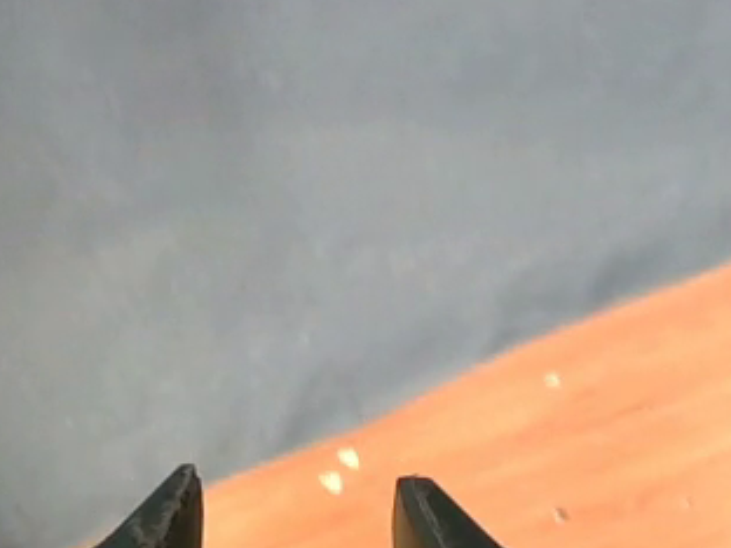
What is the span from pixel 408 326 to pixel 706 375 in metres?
0.097

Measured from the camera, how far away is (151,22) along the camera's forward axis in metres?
0.212

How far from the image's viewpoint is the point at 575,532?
0.306 meters

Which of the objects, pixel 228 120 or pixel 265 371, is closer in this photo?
pixel 228 120

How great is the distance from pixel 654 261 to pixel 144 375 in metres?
0.146

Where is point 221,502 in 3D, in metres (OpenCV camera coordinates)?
(-0.044, 0.070, 0.276)

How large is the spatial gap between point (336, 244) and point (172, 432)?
0.074 m

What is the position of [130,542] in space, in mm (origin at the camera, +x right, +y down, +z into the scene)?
(-28, 32, 106)

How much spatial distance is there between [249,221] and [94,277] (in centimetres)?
4.3

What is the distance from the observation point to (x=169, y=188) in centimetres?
23.0

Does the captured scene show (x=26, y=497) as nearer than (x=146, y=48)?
No

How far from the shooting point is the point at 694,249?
0.863 feet

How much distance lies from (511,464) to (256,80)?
0.143 metres

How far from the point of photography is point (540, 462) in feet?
0.949

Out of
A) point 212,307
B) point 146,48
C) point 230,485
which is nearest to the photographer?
point 146,48

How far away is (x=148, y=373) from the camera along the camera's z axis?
252mm

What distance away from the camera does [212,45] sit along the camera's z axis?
21.7cm

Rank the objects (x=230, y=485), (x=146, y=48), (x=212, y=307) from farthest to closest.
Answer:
1. (x=230, y=485)
2. (x=212, y=307)
3. (x=146, y=48)

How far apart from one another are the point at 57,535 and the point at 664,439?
193 millimetres

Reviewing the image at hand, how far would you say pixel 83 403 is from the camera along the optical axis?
25.3 cm

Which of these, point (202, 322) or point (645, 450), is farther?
point (645, 450)

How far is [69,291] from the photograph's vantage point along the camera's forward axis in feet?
0.779

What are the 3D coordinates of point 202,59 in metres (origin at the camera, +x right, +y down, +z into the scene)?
(-0.038, -0.049, 0.218)
